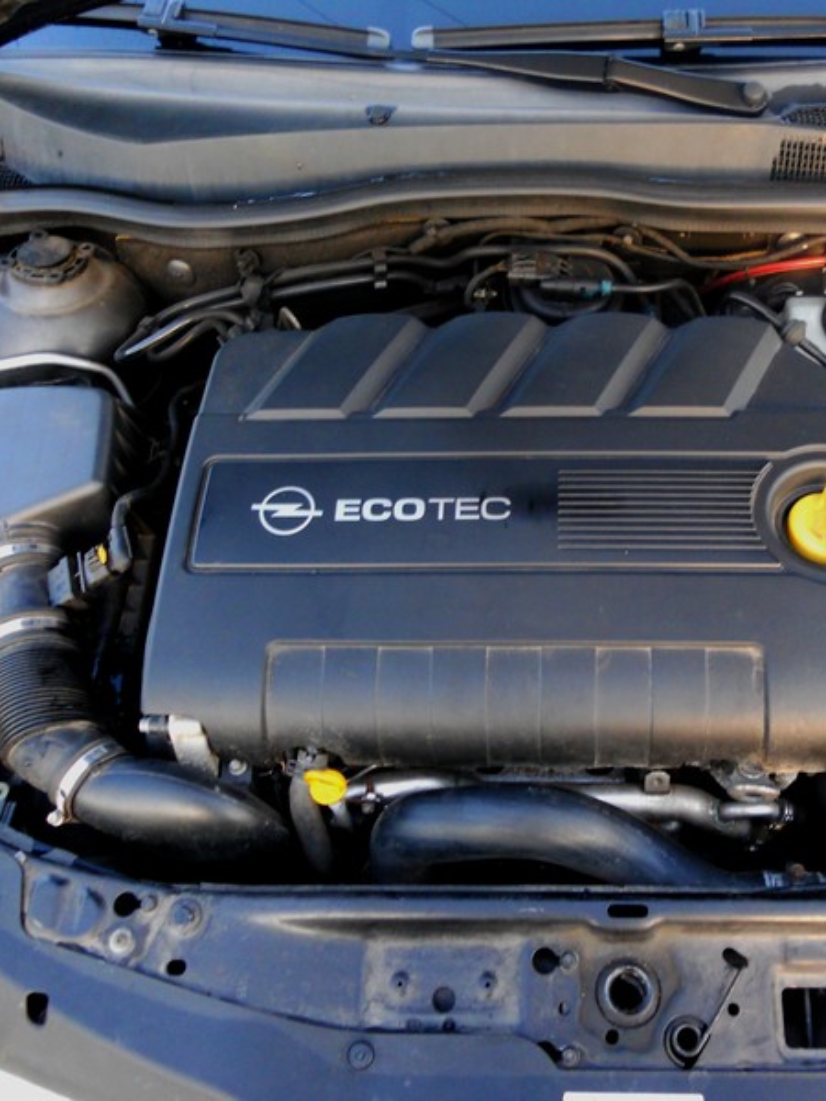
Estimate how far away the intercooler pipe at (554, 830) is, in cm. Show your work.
Endpoints: (369, 865), (732, 875)
Physical size: about 29.0 cm
Size in the image = sqrt((732 - 369)^2 + (875 - 865)^2) = 363 px
Focal length: about 1150 px
Depth = focal length * physical size / size in the image = 1150 * 29.0 / 363 = 91.9 cm
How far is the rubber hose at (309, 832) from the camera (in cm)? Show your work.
Endpoints: (292, 776), (328, 875)
Physical size: about 8.7 cm
Size in the image = sqrt((328 - 292)^2 + (875 - 776)^2) = 105 px
Depth = focal length * physical size / size in the image = 1150 * 8.7 / 105 = 95.3 cm
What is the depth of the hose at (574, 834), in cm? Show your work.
Endpoints: (370, 869), (736, 879)
Physical size: about 29.1 cm
Size in the image = sqrt((736 - 370)^2 + (879 - 869)^2) = 366 px
Depth = focal length * physical size / size in the image = 1150 * 29.1 / 366 = 91.4 cm
